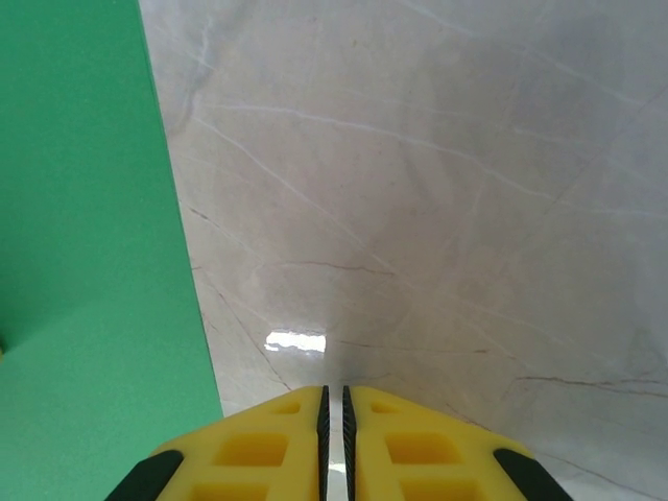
Prompt: The paper at pixel <84, 261> vs pixel <530, 426>, which is nearer the lens?
Response: pixel <530, 426>

Prompt: Depth reading at pixel <72, 459> (cm)? Digits only.
Response: 13.8

Prompt: Check which of pixel <532, 52> and pixel <340, 446> is farther from the camera.
Response: pixel <340, 446>

Prompt: Guess how far pixel <255, 278> is from the lens. Measure in cm. Digits only.
Response: 9.6

Prompt: If you stretched a string from pixel <530, 426> straight to the paper at pixel <84, 261>, how long would it be (cm)? Digits only.
Response: 11.7

Prompt: How far off is pixel <283, 194> from whoever took this picture (cm)? Digits only.
Response: 8.6

Prompt: What's the distance from my viewpoint to pixel <434, 421> (cm)? Digits only.
Response: 7.2

